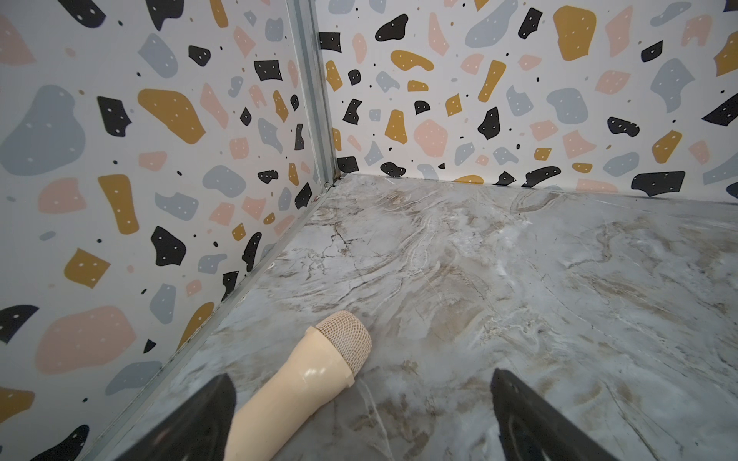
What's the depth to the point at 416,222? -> 35.5cm
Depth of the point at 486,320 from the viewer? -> 23.3cm
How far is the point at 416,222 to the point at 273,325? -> 21.5cm
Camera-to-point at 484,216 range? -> 35.5cm
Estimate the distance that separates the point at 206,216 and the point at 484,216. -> 35.3cm
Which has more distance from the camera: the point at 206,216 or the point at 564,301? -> The point at 206,216
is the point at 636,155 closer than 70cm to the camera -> Yes
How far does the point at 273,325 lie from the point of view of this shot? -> 24.8cm
